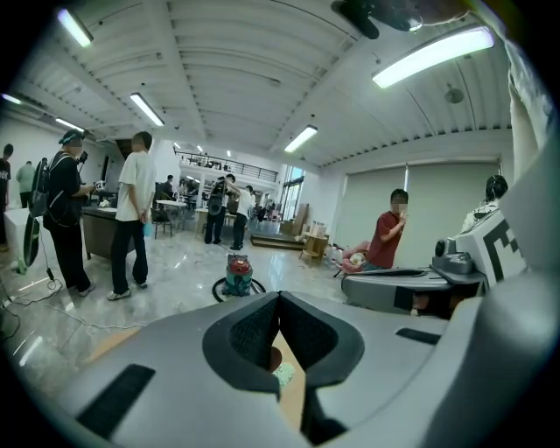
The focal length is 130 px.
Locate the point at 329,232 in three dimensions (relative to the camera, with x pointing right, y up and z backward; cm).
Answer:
(142.9, -21.0, -361.8)

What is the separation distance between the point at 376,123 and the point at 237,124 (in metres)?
2.888

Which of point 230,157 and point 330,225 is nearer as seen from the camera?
point 330,225

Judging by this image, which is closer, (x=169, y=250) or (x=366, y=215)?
(x=169, y=250)

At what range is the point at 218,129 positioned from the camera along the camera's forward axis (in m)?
2.868

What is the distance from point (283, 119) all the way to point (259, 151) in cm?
165.6

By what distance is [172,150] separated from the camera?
3.495 metres

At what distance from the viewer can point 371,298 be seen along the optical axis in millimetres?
93

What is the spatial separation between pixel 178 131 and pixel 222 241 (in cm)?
352.0

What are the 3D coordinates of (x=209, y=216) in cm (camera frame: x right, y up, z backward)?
(-159.8, 19.3, -283.3)

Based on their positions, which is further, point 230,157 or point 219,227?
point 230,157

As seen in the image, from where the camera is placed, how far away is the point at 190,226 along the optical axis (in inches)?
140.20

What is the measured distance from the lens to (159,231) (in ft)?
9.147

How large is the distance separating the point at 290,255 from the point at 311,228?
0.902 metres

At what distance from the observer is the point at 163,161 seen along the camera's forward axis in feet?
10.545

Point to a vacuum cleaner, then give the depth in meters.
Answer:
[238,275], 1.399 meters

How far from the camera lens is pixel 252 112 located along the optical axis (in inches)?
83.34

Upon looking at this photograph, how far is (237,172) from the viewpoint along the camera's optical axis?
190.37 inches
